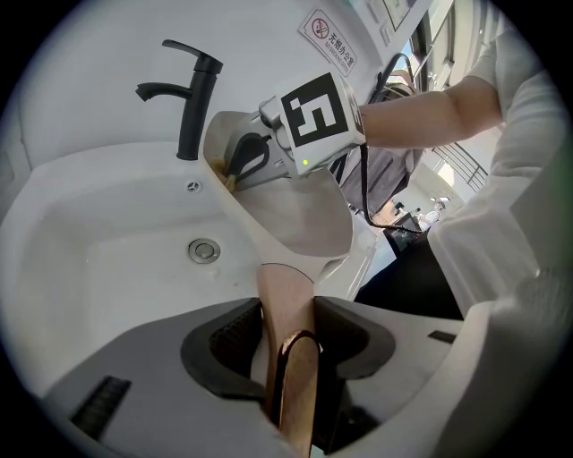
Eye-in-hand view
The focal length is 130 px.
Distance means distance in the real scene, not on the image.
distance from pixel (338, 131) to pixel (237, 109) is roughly 12.6 inches
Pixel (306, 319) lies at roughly 3.3 inches from the camera.
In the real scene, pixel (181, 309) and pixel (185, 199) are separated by 7.3 inches, point to point.
